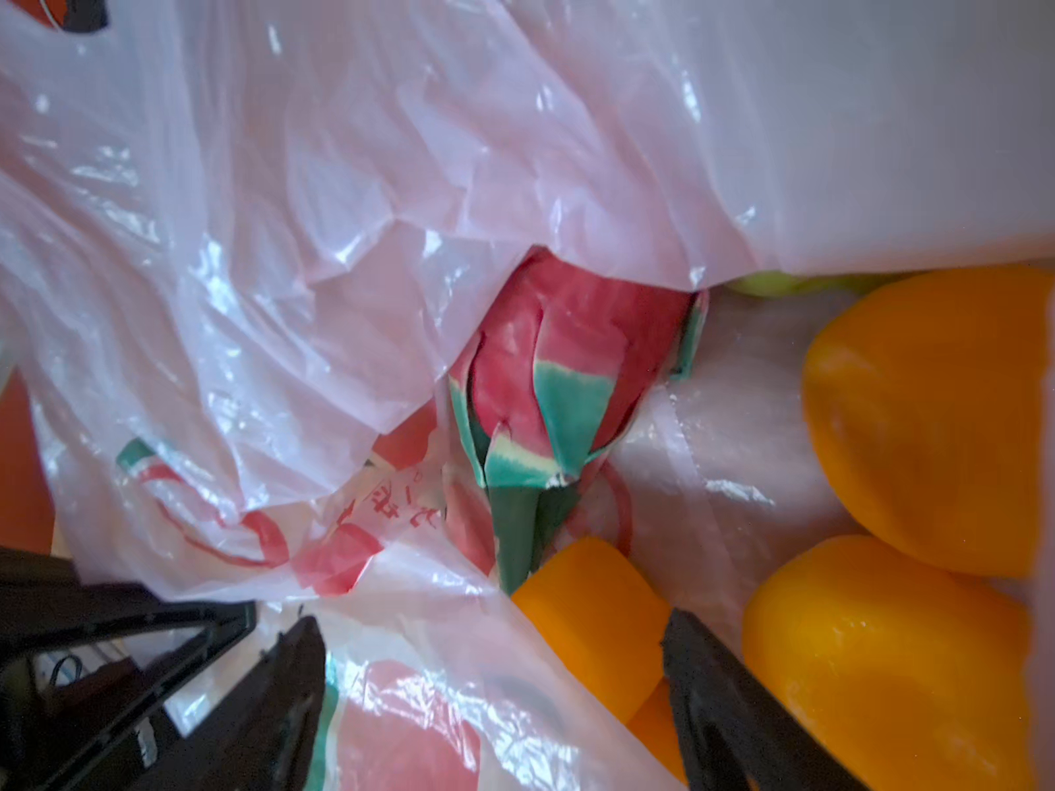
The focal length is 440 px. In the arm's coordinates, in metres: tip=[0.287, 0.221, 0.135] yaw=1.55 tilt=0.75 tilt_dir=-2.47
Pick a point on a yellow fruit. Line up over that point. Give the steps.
Yellow fruit: pixel (883, 644)
Spot straight below the gripper: (639, 533)
Error right in the image ~ 0.074 m
Error up in the image ~ -0.009 m
Image right, in the arm's axes = (cos(yaw), sin(yaw)) = (cos(1.55), sin(1.55)) = (0.021, 1.000)
Image up, in the arm's axes = (-sin(yaw), cos(yaw)) = (-1.000, 0.021)
Move = error right * image right + error up * image up = 0.074 * (0.021, 1.000) + (-0.009) * (-1.000, 0.021) = (0.011, 0.074) m
Goal = tip + move = (0.287, 0.221) + (0.011, 0.074) = (0.298, 0.295) m
Distance to move = sqrt(0.011**2 + 0.074**2) = 0.075 m
Lined up to begin with (within 0.02 m)? 0.075 >= 0.02, so no
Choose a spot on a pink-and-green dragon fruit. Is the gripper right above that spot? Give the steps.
Pink-and-green dragon fruit: pixel (562, 360)
Spot straight below the gripper: (639, 533)
Error right in the image ~ 0.004 m
Error up in the image ~ 0.059 m
Image right, in the arm's axes = (cos(yaw), sin(yaw)) = (cos(1.55), sin(1.55)) = (0.021, 1.000)
Image up, in the arm's axes = (-sin(yaw), cos(yaw)) = (-1.000, 0.021)
Move = error right * image right + error up * image up = 0.004 * (0.021, 1.000) + 0.059 * (-1.000, 0.021) = (-0.059, 0.005) m
Goal = tip + move = (0.287, 0.221) + (-0.059, 0.005) = (0.228, 0.226) m
Distance to move = sqrt((-0.059)**2 + 0.005**2) = 0.059 m
Lined up (within 0.02 m)? 0.059 >= 0.02, so no
